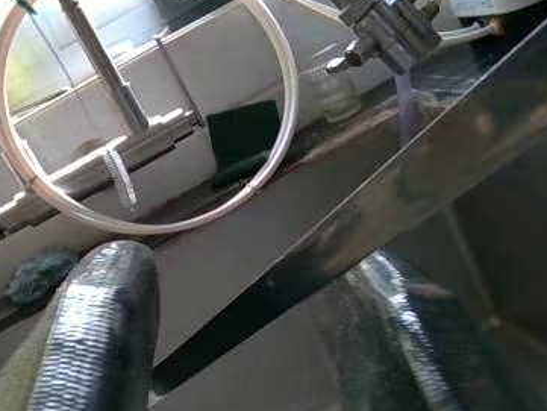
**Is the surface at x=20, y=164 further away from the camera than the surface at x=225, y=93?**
No.

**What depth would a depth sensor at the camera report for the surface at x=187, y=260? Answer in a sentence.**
Along the camera's viewing axis, the surface at x=187, y=260 is 49.7 cm out.

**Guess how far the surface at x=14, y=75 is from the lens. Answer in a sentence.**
The range from the camera to the surface at x=14, y=75 is 48.6 cm.

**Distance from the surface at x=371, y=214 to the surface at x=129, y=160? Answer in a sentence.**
From the surface at x=129, y=160 to the surface at x=371, y=214 it is 42.5 cm.

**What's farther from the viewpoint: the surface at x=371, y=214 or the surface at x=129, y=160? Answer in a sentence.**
Of the pair the surface at x=371, y=214 and the surface at x=129, y=160, the one farther out is the surface at x=129, y=160.

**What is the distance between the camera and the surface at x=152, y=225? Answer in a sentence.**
The distance between the lens and the surface at x=152, y=225 is 49.3 cm.

